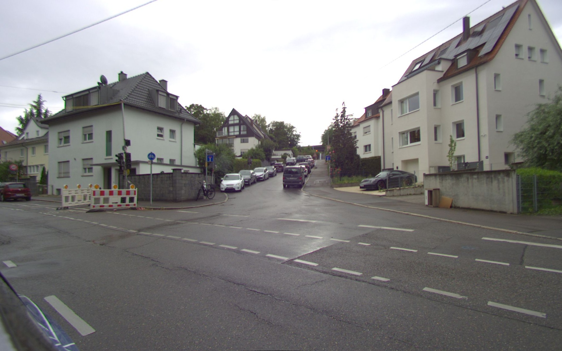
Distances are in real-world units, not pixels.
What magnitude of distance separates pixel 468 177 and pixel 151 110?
24.4 m

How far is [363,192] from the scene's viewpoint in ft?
68.9

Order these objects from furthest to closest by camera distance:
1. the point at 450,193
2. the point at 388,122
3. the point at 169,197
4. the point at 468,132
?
the point at 388,122 > the point at 468,132 > the point at 169,197 > the point at 450,193

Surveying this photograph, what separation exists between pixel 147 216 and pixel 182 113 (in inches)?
782

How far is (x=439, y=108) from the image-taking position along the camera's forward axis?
2529 cm

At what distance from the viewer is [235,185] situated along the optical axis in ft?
79.7

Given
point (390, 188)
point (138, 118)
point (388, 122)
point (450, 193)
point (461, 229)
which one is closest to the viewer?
point (461, 229)

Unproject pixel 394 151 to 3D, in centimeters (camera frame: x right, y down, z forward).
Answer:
(1166, -218, 2894)

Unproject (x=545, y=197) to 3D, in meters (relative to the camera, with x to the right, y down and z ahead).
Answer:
(9.57, 0.79, 10.40)

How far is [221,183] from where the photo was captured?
27959mm

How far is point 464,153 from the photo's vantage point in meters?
23.1

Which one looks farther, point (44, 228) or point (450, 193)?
point (450, 193)

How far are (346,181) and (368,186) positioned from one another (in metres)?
6.19

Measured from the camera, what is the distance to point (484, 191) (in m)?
11.2

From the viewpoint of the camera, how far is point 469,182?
1181 centimetres

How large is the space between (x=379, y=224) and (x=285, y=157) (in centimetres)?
6898

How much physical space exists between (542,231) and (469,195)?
17.3 feet

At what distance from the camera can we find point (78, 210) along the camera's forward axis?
15201mm

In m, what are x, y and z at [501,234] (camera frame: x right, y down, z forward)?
(5.29, 1.37, 6.86)

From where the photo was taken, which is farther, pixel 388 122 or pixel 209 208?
pixel 388 122

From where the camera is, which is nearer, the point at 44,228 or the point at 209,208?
the point at 44,228

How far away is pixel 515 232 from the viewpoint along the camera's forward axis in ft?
22.8

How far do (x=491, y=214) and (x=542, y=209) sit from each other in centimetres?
194
